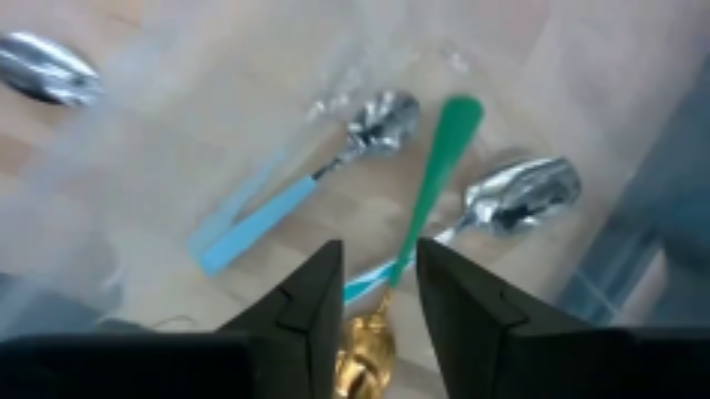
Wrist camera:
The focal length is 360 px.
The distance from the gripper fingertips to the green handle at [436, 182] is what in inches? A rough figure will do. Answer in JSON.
{"value_in": 4}
